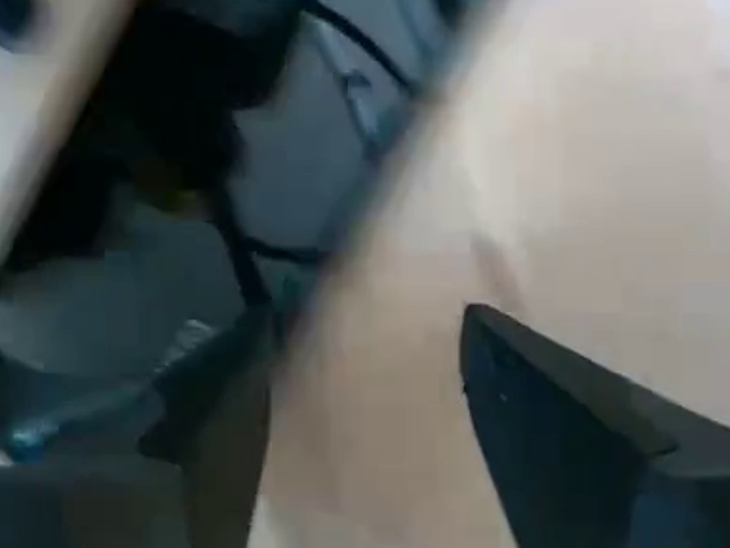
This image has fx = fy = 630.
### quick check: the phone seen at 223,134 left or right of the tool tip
Left

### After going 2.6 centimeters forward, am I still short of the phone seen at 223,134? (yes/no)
Yes

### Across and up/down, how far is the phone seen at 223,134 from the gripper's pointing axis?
3.0 centimeters left and 2.7 centimeters up

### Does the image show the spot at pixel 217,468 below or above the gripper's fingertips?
Below

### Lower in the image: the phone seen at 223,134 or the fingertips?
The fingertips

